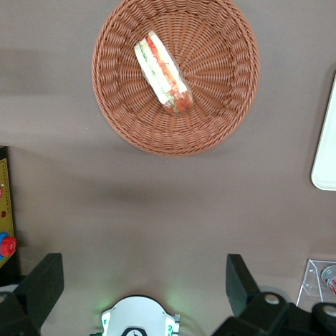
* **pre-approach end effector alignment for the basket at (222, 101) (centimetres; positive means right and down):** [+12.3, -12.0]
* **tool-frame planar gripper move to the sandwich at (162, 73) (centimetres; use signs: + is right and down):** [+0.6, -15.6]
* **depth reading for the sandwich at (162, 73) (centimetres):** 44.2
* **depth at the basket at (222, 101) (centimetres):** 54.1
